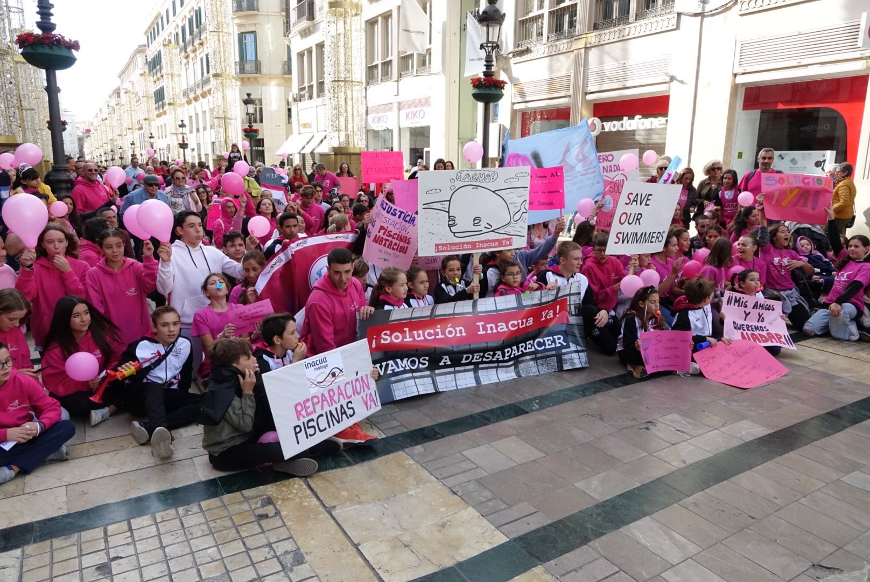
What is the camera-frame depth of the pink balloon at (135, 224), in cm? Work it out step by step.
Opposite edges: (131, 205), (144, 240)
True span parallel to the image plane: about 33.9 cm
Span in the image = sqrt((144 - 131)^2 + (240 - 205)^2) = 37 px
Focal length: about 610 px
Distance from the camera = focal length * true span / span in the image = 610 * 33.9 / 37 = 558.9 cm
